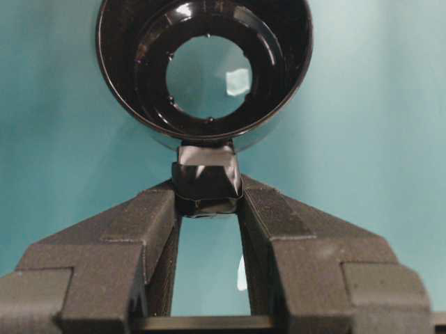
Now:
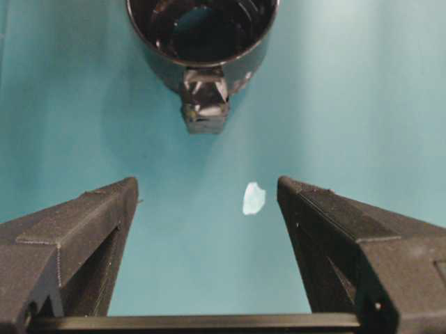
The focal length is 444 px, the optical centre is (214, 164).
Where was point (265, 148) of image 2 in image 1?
hidden
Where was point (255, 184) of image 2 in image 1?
hidden
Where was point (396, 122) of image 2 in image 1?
[437, 173]
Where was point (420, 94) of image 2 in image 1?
out of view
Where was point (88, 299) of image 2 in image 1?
on the gripper
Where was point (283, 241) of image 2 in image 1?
hidden
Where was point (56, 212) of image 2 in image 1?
on the gripper
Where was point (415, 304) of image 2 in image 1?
on the gripper
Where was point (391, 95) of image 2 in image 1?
[430, 140]
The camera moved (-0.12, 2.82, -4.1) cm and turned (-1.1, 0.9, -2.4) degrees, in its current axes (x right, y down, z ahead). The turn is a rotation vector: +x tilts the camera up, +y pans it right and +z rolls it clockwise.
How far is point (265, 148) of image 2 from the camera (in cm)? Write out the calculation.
In image 1: hidden, so can't triangulate
Depth by eye ≈ 25.0 cm
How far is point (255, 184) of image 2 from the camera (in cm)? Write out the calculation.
In image 1: hidden, so can't triangulate
Depth by eye ≈ 24.7 cm
